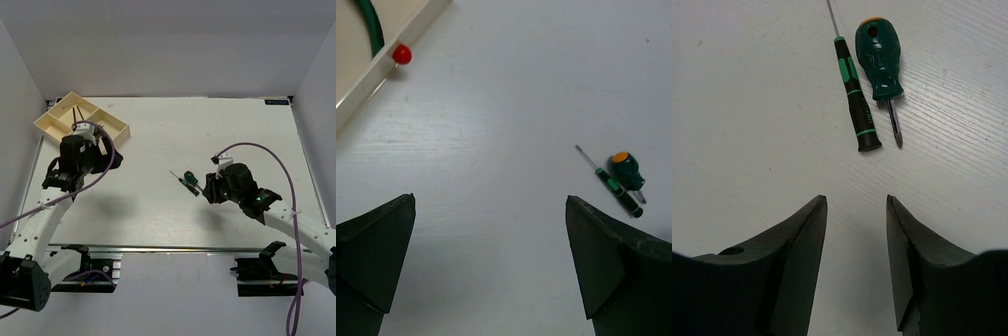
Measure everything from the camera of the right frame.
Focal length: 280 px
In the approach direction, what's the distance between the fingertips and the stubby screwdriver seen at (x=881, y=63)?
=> 10.8 cm.
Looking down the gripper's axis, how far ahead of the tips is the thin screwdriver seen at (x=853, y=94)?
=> 10.6 cm.
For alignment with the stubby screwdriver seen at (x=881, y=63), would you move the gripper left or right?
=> Right.
